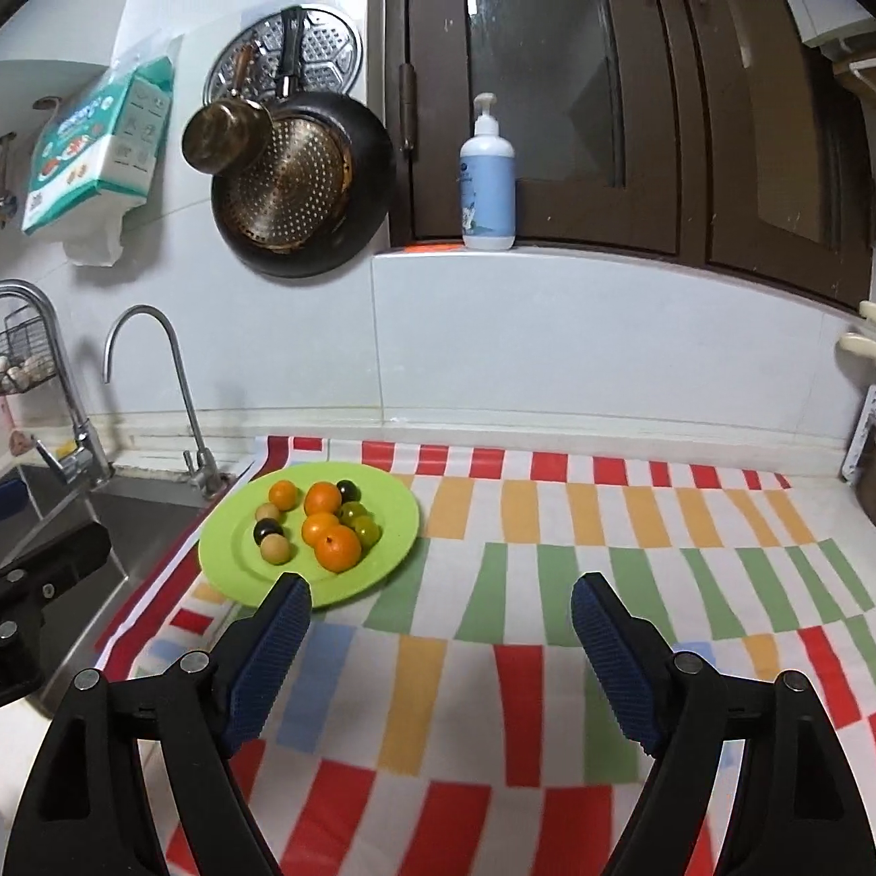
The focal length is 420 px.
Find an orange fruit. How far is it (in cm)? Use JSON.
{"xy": [339, 546], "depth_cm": 32.8}
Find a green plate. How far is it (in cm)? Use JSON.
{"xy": [231, 560], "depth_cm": 34.0}
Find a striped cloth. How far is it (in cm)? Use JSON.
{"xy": [441, 728], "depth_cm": 22.4}
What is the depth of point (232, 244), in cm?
38.7
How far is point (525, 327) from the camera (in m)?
0.432
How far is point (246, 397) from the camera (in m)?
0.522
